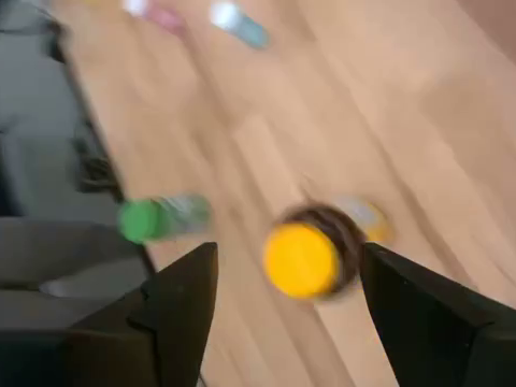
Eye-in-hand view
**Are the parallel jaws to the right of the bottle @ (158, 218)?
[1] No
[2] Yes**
2

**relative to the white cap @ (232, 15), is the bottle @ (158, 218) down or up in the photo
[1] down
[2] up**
1

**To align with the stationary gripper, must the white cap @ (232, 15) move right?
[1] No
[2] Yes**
2

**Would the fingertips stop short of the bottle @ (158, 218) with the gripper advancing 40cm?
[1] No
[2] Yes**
1

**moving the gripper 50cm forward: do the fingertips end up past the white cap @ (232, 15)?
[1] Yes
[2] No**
1

